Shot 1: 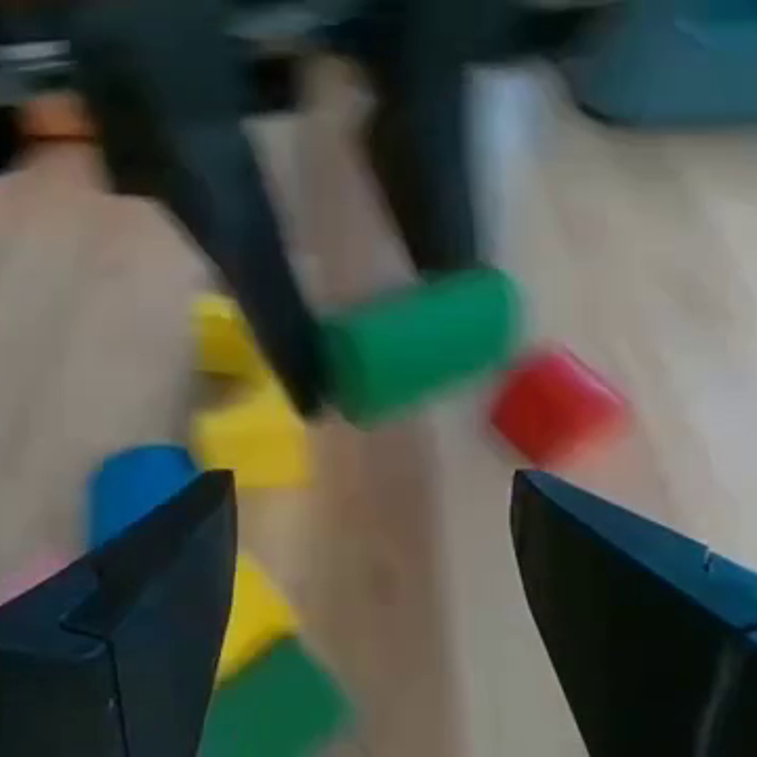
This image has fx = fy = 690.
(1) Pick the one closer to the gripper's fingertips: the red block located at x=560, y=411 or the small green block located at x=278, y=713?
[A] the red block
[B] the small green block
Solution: B
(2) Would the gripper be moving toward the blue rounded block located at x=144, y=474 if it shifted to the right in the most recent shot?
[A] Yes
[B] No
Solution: B
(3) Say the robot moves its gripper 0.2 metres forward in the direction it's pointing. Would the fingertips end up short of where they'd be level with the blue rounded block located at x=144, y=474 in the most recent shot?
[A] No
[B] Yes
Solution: A
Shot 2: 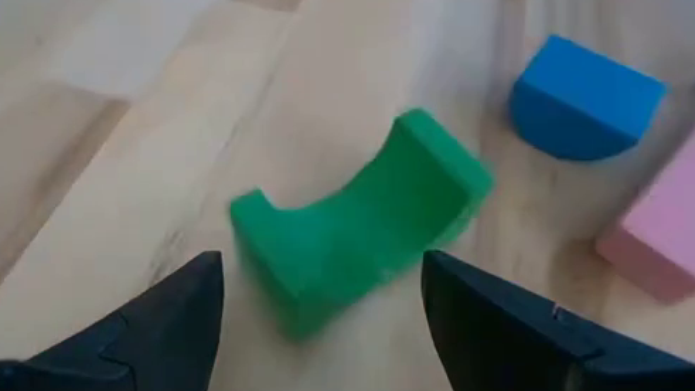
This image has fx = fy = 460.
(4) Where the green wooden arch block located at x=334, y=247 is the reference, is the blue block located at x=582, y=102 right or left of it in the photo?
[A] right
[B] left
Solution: A
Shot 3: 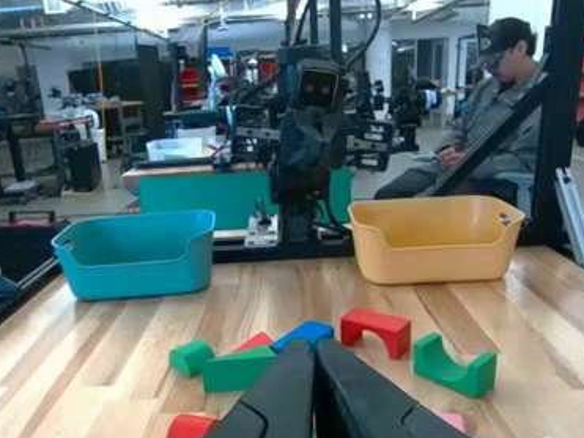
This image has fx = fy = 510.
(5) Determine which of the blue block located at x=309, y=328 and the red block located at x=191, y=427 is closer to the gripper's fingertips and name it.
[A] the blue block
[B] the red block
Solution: B
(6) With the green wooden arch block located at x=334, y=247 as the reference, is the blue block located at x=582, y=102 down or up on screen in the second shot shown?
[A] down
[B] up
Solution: B
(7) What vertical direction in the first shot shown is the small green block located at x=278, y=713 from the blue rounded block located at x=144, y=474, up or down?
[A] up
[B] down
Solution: B
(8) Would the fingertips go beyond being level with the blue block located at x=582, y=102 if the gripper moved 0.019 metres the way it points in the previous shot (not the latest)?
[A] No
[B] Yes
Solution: A
